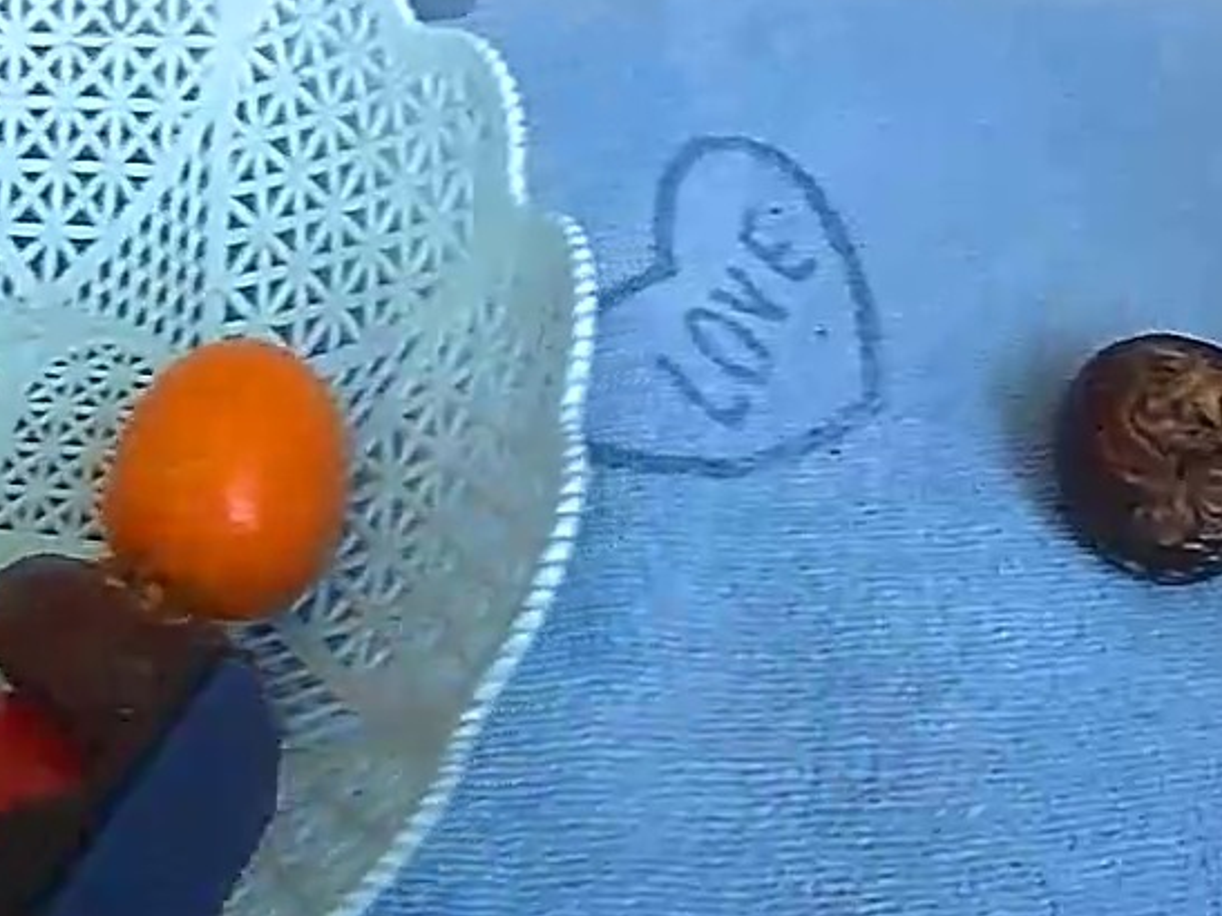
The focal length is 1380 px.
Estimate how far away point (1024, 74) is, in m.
0.293
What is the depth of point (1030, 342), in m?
0.240
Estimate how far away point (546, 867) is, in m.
0.166
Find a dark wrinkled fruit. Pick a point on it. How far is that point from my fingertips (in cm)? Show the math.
Where the fingertips would meet: at (814, 631), depth: about 13.1 cm
Dark wrinkled fruit: at (1171, 436), depth: about 20.0 cm
Ahead = object depth - fingertip depth = 20.0 - 13.1 = 6.9 cm
Right of the fingertips: about 5.3 cm
Down from the fingertips: about -1.0 cm
Total distance = sqrt(ahead^2 + right^2 + down^2) = sqrt(6.9^2 + 5.3^2 + (-1.0)^2) = 8.8 cm
